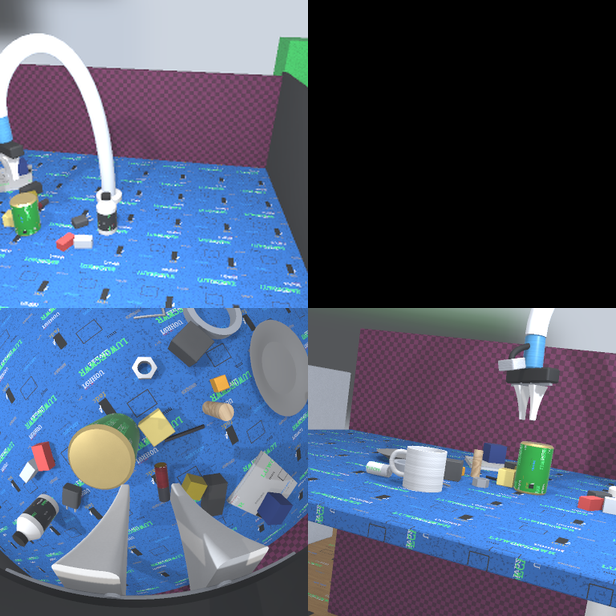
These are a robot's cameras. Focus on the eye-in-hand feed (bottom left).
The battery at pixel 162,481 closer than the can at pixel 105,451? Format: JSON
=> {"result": false}
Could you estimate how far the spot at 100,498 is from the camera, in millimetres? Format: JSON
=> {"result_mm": 308}
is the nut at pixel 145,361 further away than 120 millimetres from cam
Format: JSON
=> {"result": true}
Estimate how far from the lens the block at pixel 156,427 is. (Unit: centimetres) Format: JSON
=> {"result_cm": 22.1}
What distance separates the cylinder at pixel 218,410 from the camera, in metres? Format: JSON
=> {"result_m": 0.188}
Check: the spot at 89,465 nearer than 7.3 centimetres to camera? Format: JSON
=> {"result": false}
